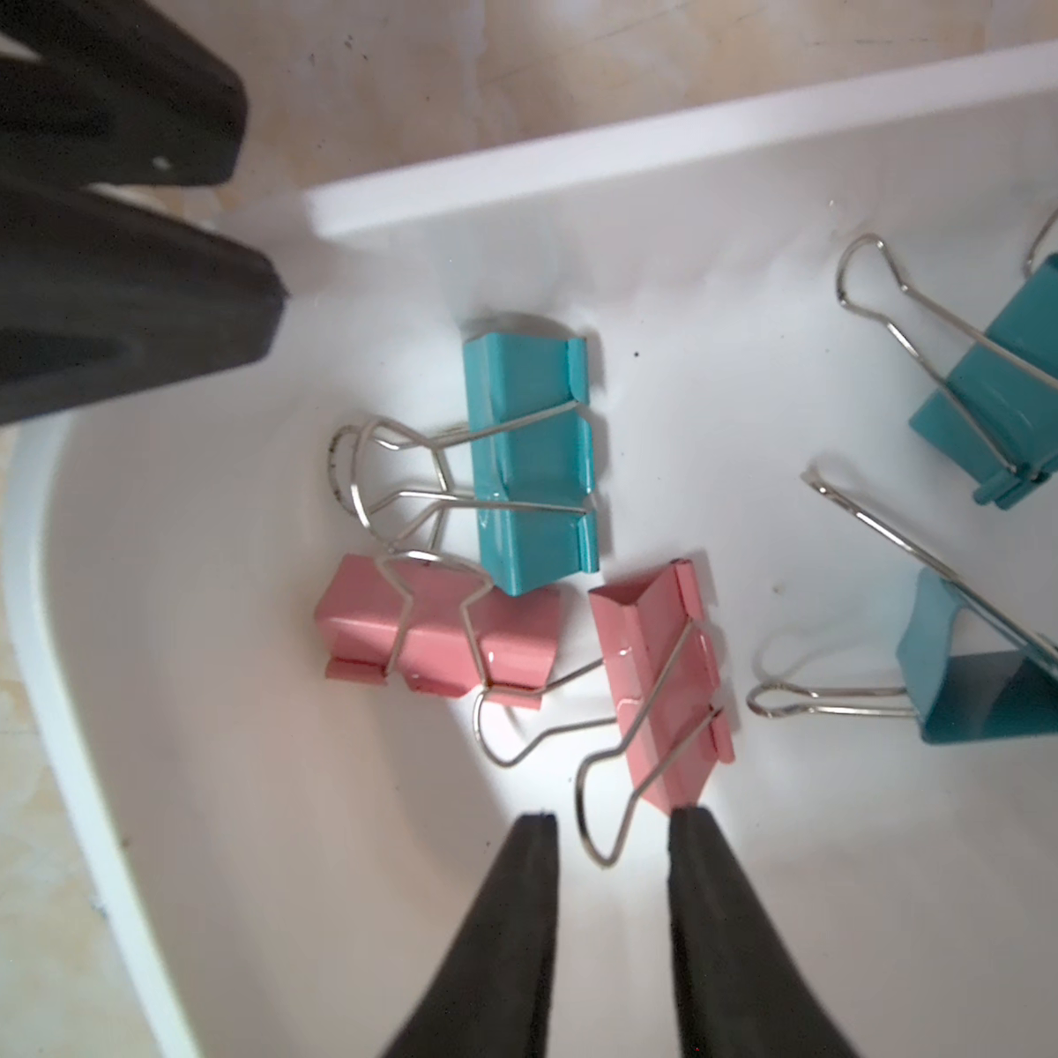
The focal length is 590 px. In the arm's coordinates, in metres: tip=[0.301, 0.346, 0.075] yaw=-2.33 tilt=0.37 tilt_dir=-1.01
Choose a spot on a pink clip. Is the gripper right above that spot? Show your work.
Pink clip: at (660, 677)
Where the gripper would land: (587, 702)
Gap right in the picture ~ 0.017 m
Gap up in the picture ~ 0.010 m
Picture right, in the arm's axes = (cos(yaw), sin(yaw)) = (cos(-2.33), sin(-2.33)) = (-0.688, -0.725)
Picture up, in the arm's axes = (-sin(yaw), cos(yaw)) = (0.725, -0.688)
Move = gap right * picture right + gap up * picture up = 0.017 * (-0.688, -0.725) + 0.010 * (0.725, -0.688) = (-0.004, -0.019) m
New position = tip + move = (0.301, 0.346) + (-0.004, -0.019) = (0.297, 0.327) m
Length of the move = sqrt((-0.004)**2 + (-0.019)**2) = 0.019 m
Lined up (within 0.02 m)? 0.019 < 0.02, so yes
